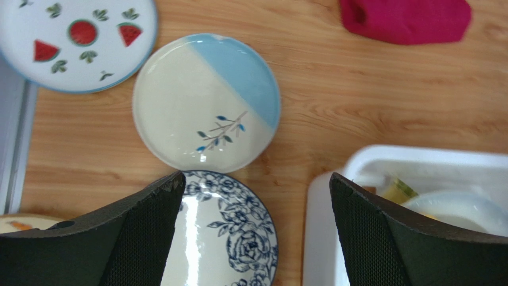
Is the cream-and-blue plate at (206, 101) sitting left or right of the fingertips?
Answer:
left
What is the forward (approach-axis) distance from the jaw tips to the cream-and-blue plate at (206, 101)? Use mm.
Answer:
~209 millimeters
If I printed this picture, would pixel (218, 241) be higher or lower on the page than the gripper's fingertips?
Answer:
lower
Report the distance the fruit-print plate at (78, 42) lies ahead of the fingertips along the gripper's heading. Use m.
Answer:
~0.260 meters
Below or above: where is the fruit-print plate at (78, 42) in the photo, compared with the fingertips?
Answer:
above
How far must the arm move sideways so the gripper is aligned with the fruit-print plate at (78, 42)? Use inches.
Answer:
10.0 inches left
